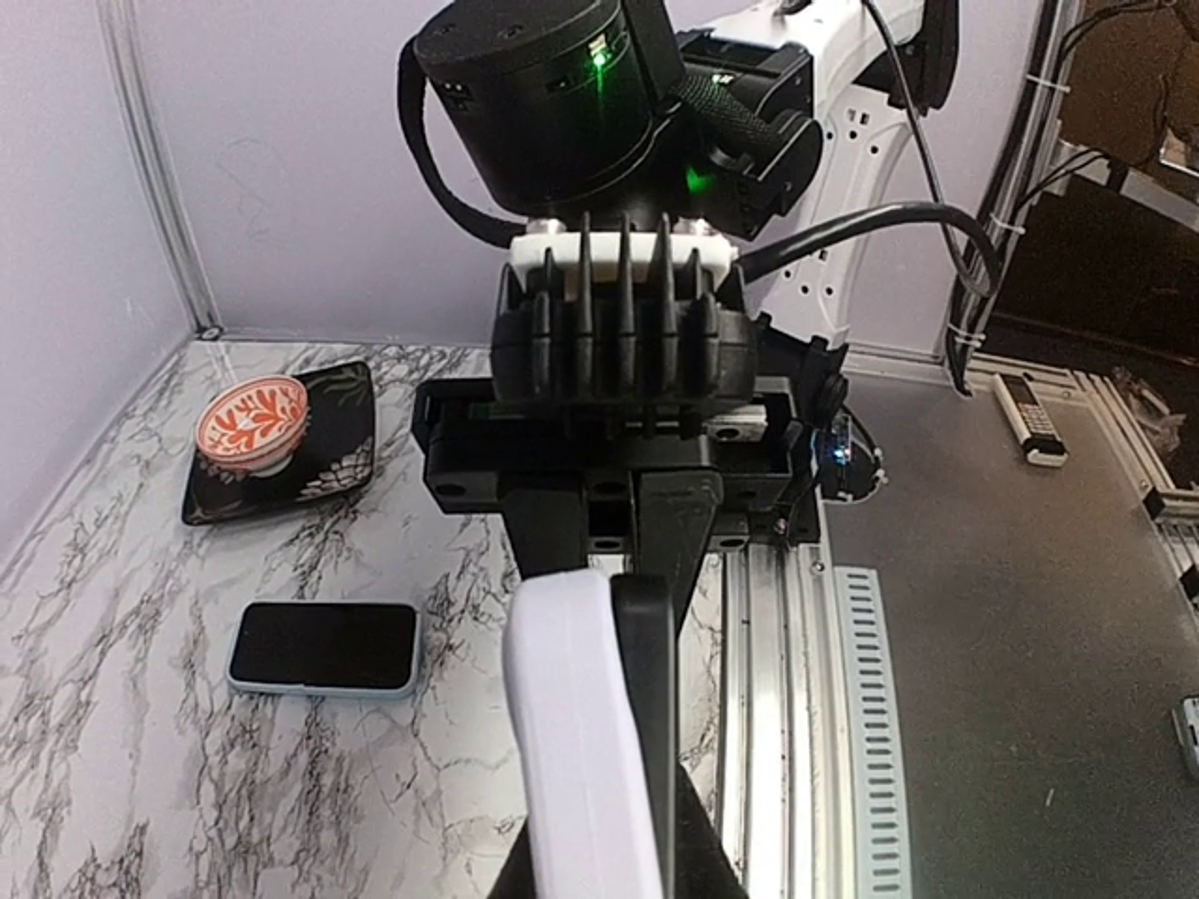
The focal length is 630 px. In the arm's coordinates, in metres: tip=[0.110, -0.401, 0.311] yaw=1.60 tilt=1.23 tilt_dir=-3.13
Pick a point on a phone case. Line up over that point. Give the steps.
Phone case: pixel (238, 684)
Spot straight below the gripper: (617, 790)
Error right in the picture ≈ -0.265 m
Error up in the picture ≈ 0.139 m
Picture right, in the arm's axes = (cos(yaw), sin(yaw)) = (cos(1.60), sin(1.60)) = (-0.029, 1.000)
Picture up, in the arm's axes = (-sin(yaw), cos(yaw)) = (-1.000, -0.029)
Move = error right × picture right + error up × picture up = -0.265 × (-0.029, 1.000) + 0.139 × (-1.000, -0.029) = (-0.131, -0.269) m
New position = tip + move = (0.110, -0.401) + (-0.131, -0.269) = (-0.021, -0.670) m
Distance to move = √((-0.131)² + (-0.269)²) = 0.299 m
Lined up before moving (within 0.02 m)? 0.299 ≥ 0.02, so no
